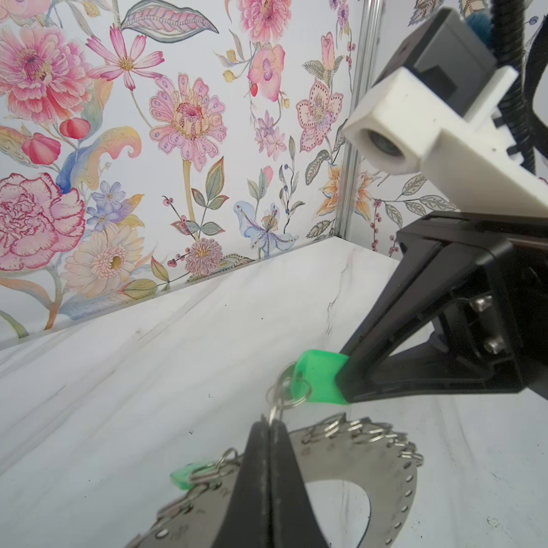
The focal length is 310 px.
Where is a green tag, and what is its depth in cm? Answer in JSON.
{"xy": [317, 366], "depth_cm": 14.1}
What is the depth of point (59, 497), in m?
0.279
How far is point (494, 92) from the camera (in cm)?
11.1
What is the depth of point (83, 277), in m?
0.523
